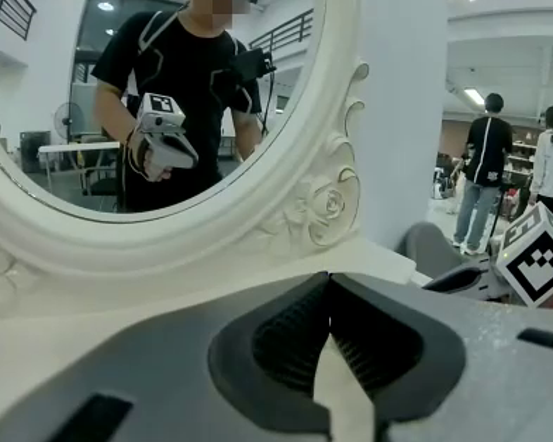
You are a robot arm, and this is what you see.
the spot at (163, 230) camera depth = 8.5 in.
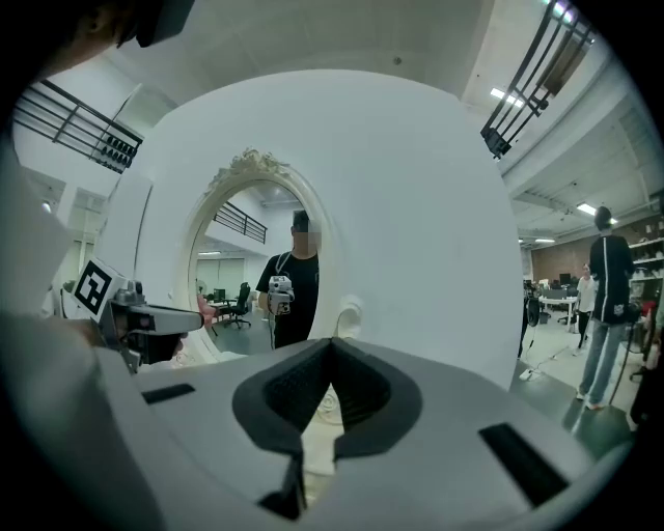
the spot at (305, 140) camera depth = 15.2 in.
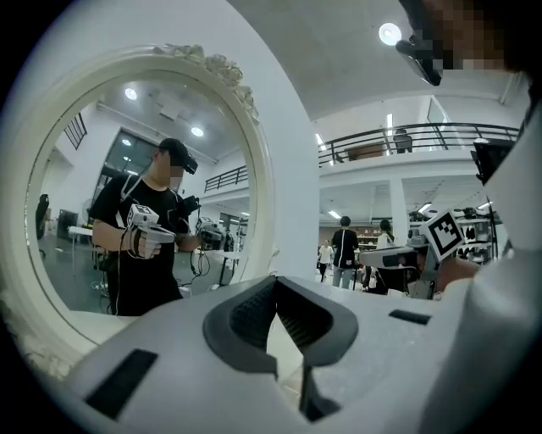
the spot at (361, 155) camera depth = 97.4 in.
